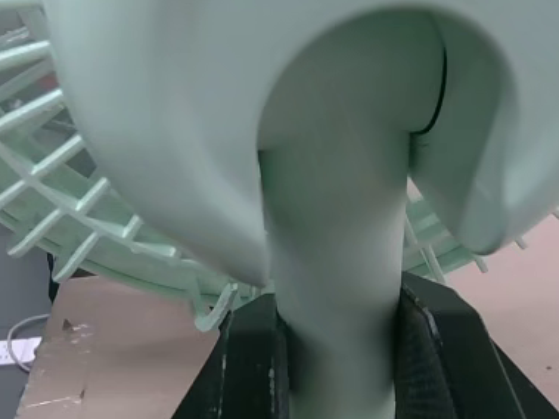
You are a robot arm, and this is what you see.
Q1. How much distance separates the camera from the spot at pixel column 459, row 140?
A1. Roughly 61 mm

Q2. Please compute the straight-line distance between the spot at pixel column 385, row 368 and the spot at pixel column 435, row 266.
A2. Roughly 29 mm

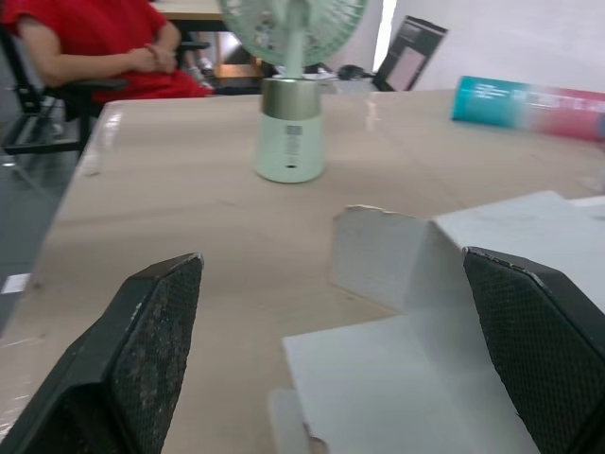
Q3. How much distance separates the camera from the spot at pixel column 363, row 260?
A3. Roughly 255 mm

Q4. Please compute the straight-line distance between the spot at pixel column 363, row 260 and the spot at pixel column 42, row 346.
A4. Roughly 212 mm

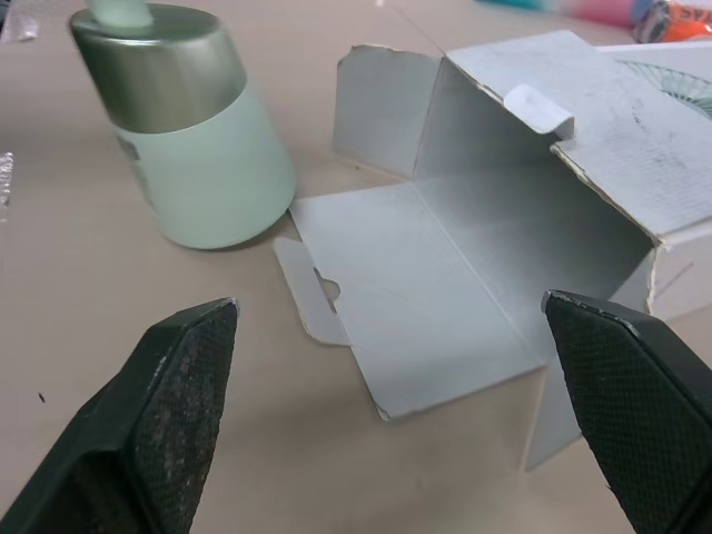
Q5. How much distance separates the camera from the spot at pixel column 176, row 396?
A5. Roughly 68 mm

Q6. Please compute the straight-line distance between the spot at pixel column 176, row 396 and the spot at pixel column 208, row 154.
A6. Roughly 152 mm

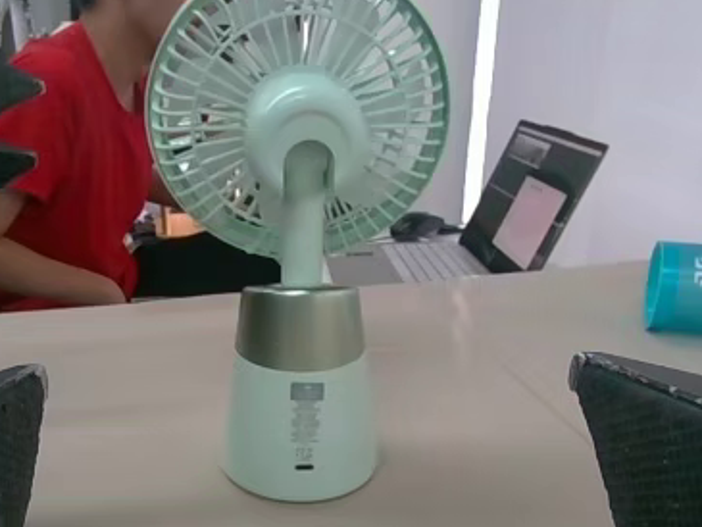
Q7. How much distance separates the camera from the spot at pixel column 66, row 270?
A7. Roughly 1017 mm

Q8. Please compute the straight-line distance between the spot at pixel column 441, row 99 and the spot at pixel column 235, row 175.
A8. Roughly 106 mm

